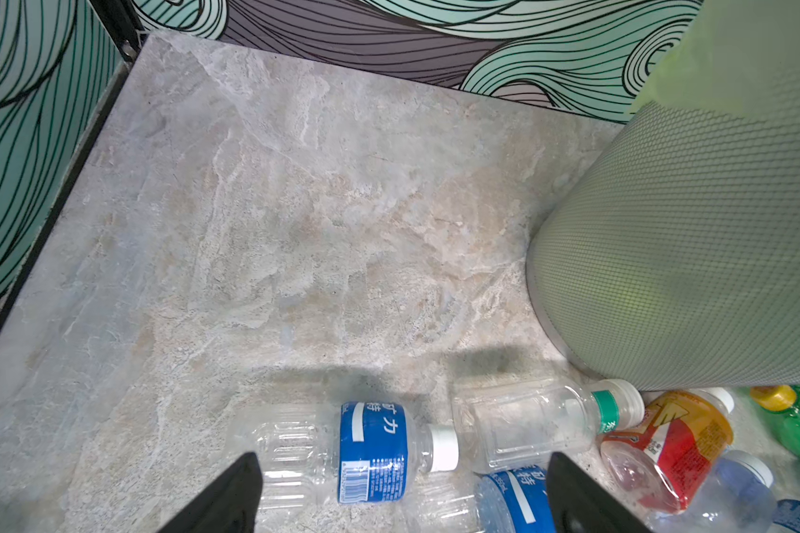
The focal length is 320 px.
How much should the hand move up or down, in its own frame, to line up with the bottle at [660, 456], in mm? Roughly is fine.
Down: 143 mm.
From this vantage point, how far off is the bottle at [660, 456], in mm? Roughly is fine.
252 mm.
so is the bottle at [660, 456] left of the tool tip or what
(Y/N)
N.
